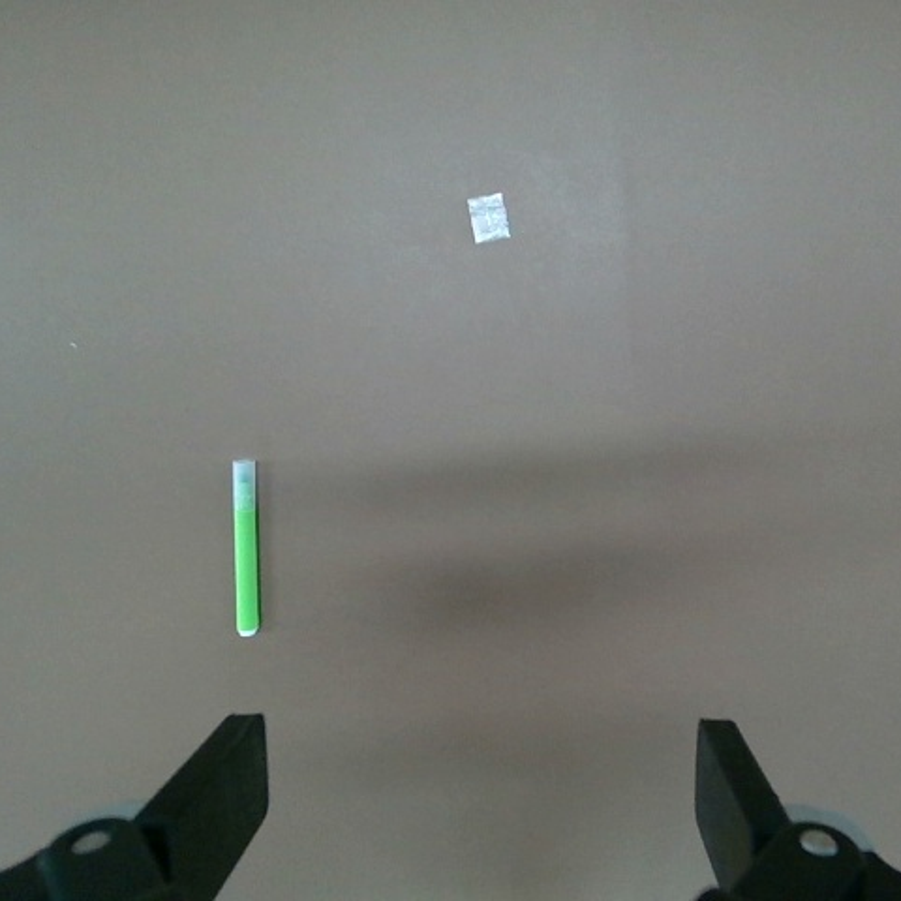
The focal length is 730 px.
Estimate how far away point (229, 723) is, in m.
0.139
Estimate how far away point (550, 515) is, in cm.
52.7
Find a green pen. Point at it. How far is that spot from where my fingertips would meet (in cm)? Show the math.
Where the fingertips would meet: at (483, 733), depth ≈ 16.4 cm
Green pen: at (243, 468), depth ≈ 52.0 cm
Ahead = object depth - fingertip depth = 52.0 - 16.4 = 35.6 cm
Right of the fingertips ≈ -19.5 cm
Down from the fingertips ≈ -5.5 cm
Distance = sqrt(ahead^2 + right^2 + down^2) = sqrt(35.6^2 + (-19.5)^2 + (-5.5)^2) = 41.0 cm
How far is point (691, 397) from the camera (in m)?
0.512
